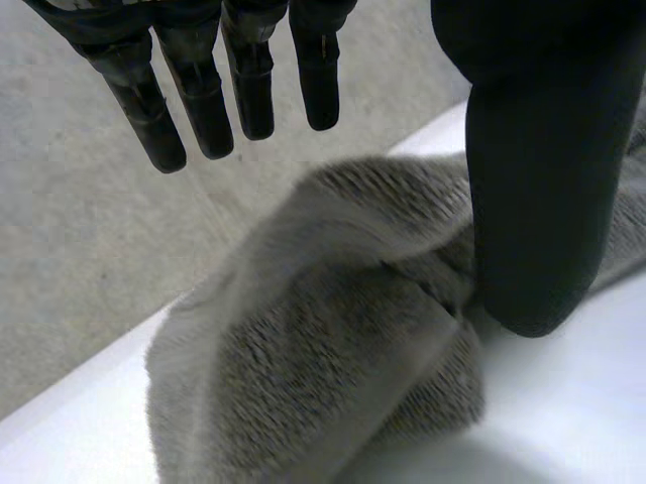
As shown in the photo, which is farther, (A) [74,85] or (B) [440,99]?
(B) [440,99]

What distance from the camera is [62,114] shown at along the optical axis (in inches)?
24.12

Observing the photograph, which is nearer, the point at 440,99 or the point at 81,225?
the point at 81,225

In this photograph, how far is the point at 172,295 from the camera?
694mm

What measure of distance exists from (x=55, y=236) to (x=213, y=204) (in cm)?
25.2

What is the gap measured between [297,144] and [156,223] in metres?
0.310

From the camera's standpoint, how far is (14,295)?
0.592 m

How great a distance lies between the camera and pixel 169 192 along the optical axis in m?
0.689

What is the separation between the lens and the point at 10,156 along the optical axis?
58.4 cm

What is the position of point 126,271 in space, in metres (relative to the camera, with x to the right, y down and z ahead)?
(-0.331, 0.044, 0.661)

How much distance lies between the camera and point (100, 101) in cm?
63.6

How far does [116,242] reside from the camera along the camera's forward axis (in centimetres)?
65.3

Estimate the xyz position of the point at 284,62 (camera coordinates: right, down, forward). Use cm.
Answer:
(-7.9, -36.3, 78.0)

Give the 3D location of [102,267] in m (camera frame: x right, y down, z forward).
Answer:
(-0.362, 0.037, 0.644)

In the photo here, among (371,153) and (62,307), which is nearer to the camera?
(62,307)

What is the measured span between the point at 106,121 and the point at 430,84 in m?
0.712

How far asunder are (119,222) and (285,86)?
403 mm

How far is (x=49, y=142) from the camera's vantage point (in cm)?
60.6

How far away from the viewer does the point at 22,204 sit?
593 millimetres

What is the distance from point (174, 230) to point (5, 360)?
1.021 feet

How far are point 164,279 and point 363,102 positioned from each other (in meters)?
0.554
